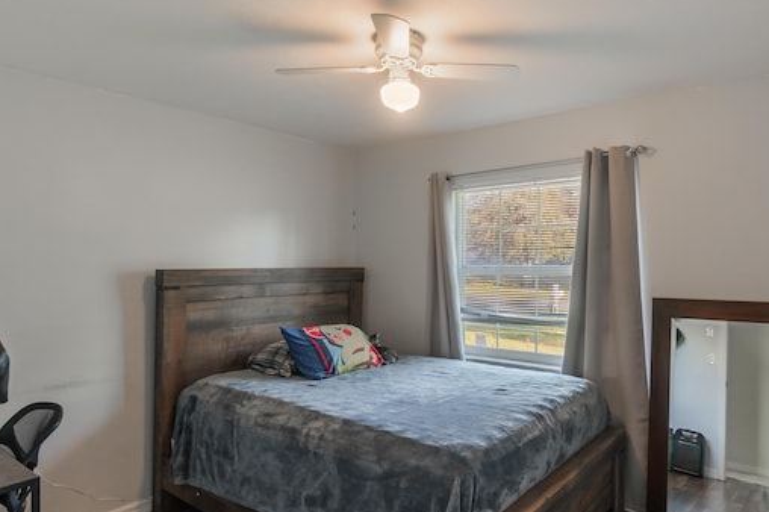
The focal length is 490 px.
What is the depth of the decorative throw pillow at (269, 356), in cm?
301.6
